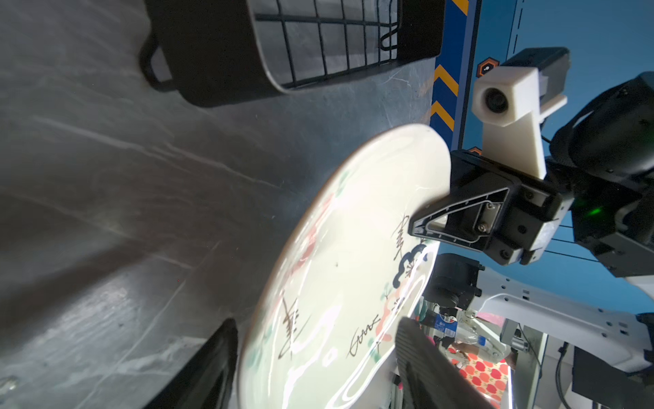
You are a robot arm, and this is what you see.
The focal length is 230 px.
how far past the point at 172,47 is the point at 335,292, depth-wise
Roughly 6.8 centimetres

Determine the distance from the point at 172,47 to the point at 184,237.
Roughly 8.6 centimetres

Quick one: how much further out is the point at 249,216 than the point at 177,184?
Roughly 4.1 centimetres

